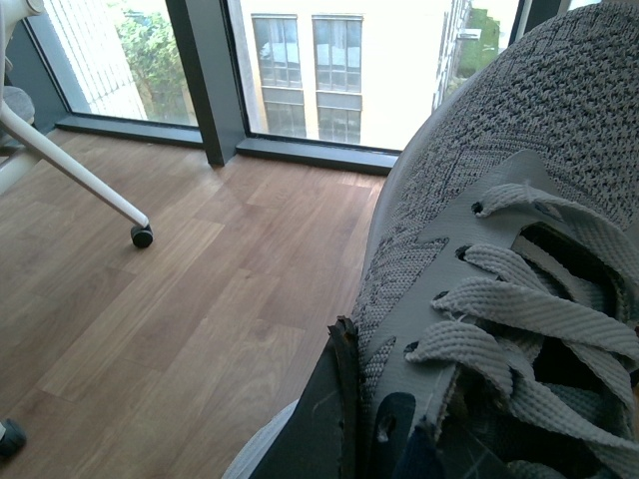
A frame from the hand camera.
**Give an estimate of the distance between the spot at 139,299 and the spot at 102,255. Use cm. Roughly is fine. Just the number.**
24

**Give an estimate of the distance between the spot at 373,260 and the spot at 209,396. Use cm. Roughly is fine. Just the number.**
69

**Give an estimate of the distance between the spot at 617,46 and the spot at 85,222. Use cm. Roughly is fine. Just the number.**
134

**From the camera's point of view, is the spot at 85,222 or the spot at 373,260 farther away?**
spot at 85,222

